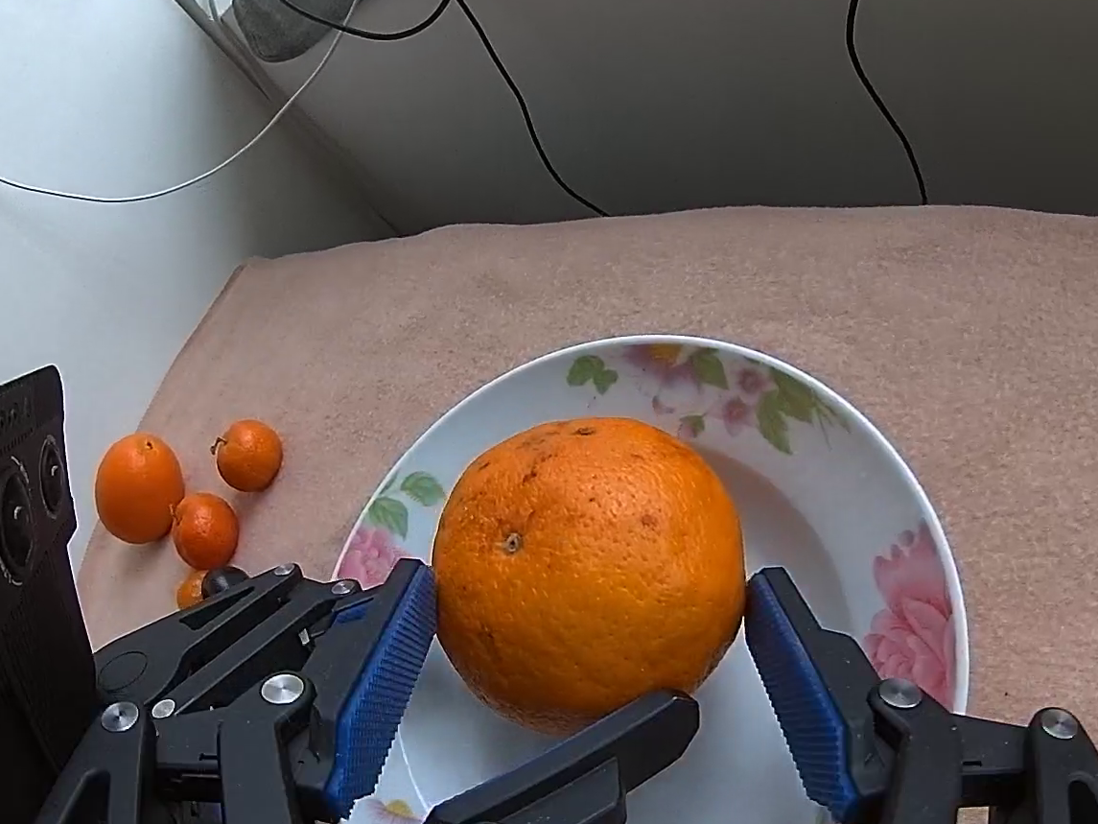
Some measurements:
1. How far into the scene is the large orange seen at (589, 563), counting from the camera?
0.10 m
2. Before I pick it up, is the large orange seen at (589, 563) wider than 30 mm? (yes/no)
yes
